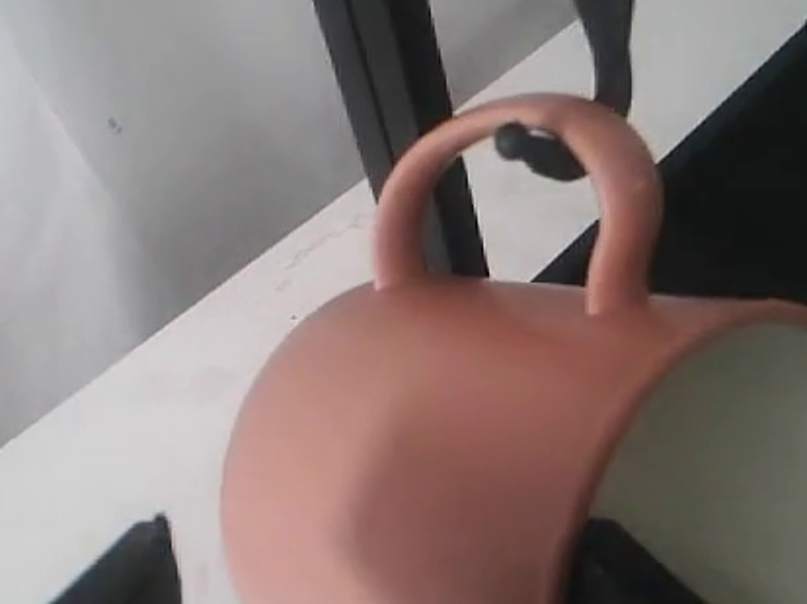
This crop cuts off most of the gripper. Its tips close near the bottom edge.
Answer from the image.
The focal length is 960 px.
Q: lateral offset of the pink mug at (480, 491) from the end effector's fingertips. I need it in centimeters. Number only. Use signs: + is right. 1.3
